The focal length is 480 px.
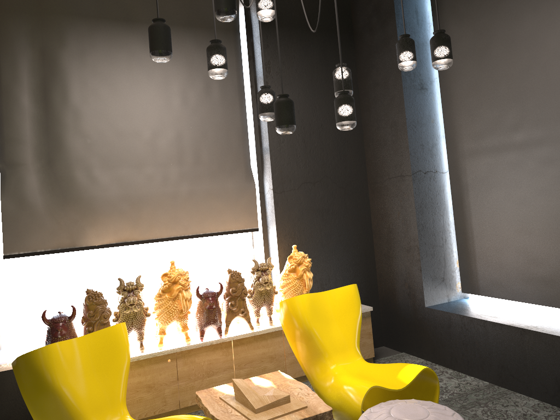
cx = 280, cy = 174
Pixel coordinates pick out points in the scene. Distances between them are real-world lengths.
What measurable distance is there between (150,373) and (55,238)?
1.35 metres

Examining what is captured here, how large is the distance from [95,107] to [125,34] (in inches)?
28.9

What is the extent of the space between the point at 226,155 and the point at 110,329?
6.95 ft

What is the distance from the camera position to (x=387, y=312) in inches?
193

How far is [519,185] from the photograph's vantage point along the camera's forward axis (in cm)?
395

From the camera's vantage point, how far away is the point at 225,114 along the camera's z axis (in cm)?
470

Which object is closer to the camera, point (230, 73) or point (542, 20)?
point (542, 20)

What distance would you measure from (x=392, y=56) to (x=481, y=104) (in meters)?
0.95

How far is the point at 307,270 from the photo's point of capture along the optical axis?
13.6 ft

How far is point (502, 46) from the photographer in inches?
159

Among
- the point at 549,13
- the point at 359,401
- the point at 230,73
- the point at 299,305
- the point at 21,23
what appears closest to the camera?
the point at 359,401

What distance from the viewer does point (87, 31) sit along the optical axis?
419 cm

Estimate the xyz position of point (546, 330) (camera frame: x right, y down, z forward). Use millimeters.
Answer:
(1873, 1093, 3398)

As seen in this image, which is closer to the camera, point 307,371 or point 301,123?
point 307,371

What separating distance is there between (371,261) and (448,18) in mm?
2494

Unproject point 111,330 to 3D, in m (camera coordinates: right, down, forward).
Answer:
(-1.02, 0.95, 2.95)

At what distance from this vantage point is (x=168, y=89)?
176 inches

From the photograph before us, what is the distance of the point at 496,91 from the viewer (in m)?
4.11

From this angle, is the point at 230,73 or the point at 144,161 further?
the point at 230,73

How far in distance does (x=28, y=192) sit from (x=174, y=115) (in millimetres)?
1383

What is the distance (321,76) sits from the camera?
16.3ft

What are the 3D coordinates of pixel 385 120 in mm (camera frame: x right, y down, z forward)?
(1044, -542, 4771)

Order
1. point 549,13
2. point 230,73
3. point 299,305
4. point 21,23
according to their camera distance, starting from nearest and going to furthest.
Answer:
point 299,305 < point 549,13 < point 21,23 < point 230,73
